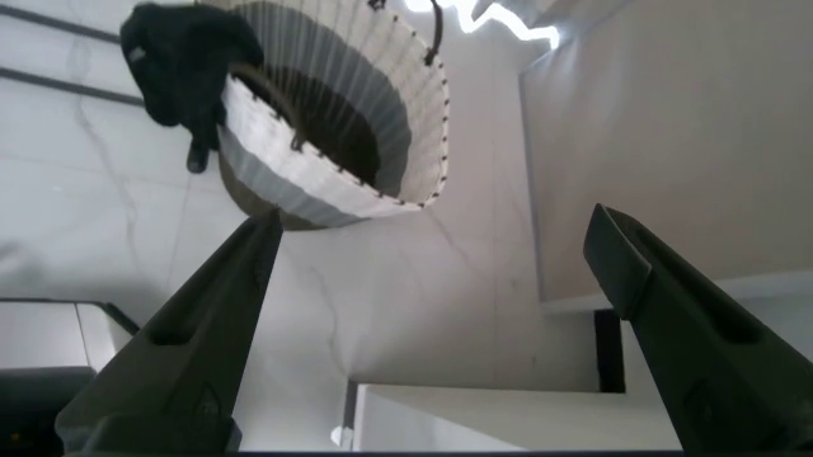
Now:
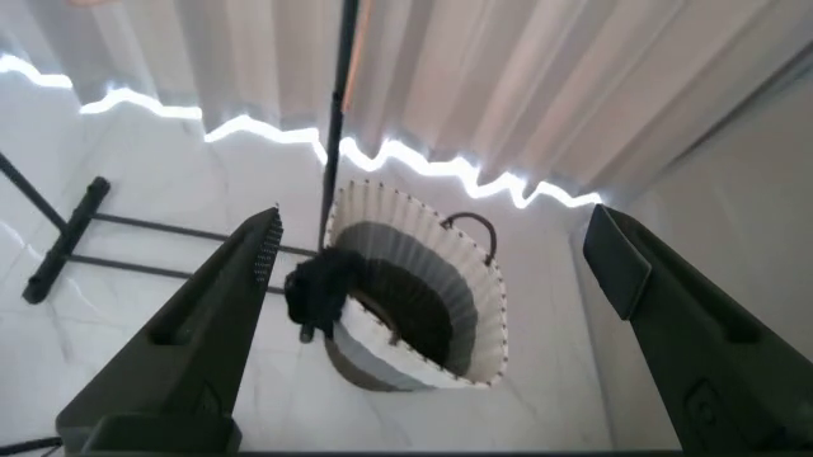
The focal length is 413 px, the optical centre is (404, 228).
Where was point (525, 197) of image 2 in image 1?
[474, 18]
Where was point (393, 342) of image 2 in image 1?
[296, 146]
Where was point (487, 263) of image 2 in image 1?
[428, 61]
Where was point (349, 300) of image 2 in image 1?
[232, 83]
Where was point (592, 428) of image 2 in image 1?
[522, 275]
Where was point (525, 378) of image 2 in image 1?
[458, 223]
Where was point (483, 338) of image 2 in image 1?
[417, 161]
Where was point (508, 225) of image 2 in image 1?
[453, 52]
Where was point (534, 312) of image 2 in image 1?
[473, 155]
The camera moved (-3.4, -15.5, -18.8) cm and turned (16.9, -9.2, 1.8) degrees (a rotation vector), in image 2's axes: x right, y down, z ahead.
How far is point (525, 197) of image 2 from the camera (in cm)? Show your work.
In image 1: (474, 18)
Lens distortion: small
Corrected for the turn = (474, 18) rotated by (-16.9, 9.2, -1.8) degrees = (530, 147)
Disparity in y = 147 - 197 = -50 px
Pixels from centre = 147 - 228 = -81 px
Depth = (focal length · move down - pixels from centre · move ahead) / disparity = (413 · (-15.5) - (-81) · (-18.8)) / (-50) = (-6401.5 - 1522.8) / (-50) = -7924.3 / (-50) = 158.5 cm
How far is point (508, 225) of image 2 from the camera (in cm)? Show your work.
In image 1: (453, 52)
Lens distortion: small
Corrected for the turn = (453, 52) rotated by (-16.9, 9.2, -1.8) degrees = (513, 178)
Disparity in y = 178 - 225 = -47 px
Pixels from centre = 178 - 228 = -50 px
Depth = (focal length · move down - pixels from centre · move ahead) / disparity = (413 · (-15.5) - (-50) · (-18.8)) / (-47) = (-6401.5 - 940) / (-47) = -7341.5 / (-47) = 156.2 cm
